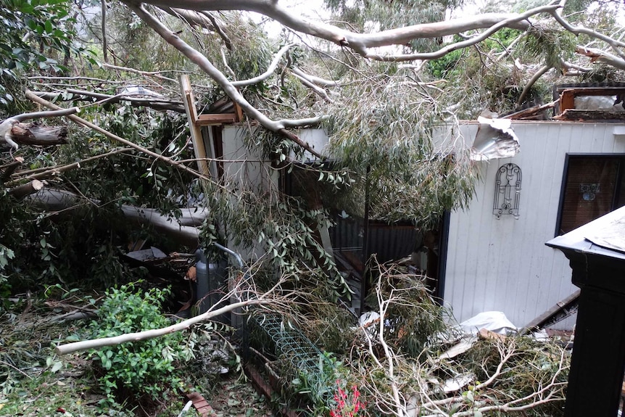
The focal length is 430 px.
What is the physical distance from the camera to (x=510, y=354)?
3549 mm

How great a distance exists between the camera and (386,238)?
186 inches

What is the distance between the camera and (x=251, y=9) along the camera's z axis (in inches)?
135

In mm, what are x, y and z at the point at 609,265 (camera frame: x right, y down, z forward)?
(1166, 225, 1672)

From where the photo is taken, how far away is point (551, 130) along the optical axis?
454 centimetres

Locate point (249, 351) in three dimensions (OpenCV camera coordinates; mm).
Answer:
(-632, 1423, 4242)

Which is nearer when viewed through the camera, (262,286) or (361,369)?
(361,369)

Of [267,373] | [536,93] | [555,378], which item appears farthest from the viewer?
[536,93]

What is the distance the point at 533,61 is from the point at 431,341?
4.80 meters

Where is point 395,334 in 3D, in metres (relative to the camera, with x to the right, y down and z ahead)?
(0.78, 1.19, 4.02)

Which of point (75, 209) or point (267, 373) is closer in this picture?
point (267, 373)

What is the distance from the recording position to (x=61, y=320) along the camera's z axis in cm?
400

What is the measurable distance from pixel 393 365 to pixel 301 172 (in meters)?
2.10

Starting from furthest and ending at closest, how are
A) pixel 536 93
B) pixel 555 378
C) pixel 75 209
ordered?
pixel 536 93 → pixel 75 209 → pixel 555 378

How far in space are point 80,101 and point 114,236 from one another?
65.8 inches

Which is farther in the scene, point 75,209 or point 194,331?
point 75,209

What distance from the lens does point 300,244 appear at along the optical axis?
13.6 feet

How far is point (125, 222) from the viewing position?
208 inches

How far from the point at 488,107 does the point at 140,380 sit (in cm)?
557

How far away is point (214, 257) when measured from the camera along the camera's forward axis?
4539mm

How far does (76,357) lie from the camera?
3.47 m

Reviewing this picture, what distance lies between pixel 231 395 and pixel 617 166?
4.75 meters

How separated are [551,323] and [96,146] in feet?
17.9
